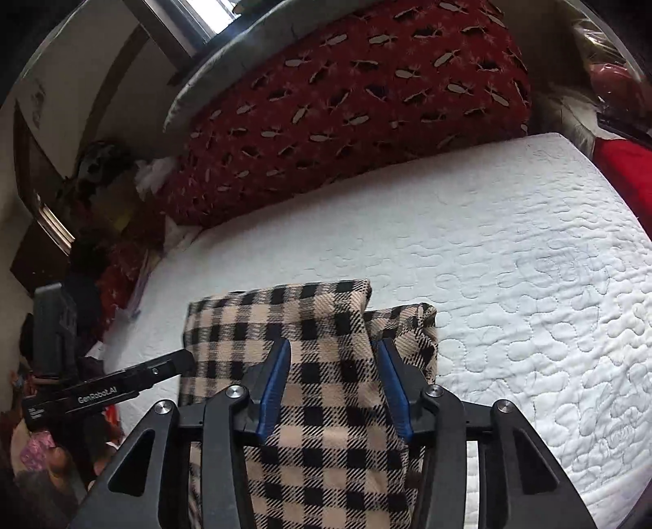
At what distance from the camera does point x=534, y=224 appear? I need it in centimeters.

It's roughly 18.7 centimeters from the lens.

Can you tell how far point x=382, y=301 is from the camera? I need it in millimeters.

Maybe 241 millimeters.

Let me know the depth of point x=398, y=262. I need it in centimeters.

25.3 centimeters, roughly.

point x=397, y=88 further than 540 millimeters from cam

no

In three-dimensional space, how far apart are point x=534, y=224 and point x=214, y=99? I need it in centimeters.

That's roughly 62.7 centimeters.

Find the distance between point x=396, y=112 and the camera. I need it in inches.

Roughly 14.2 inches.

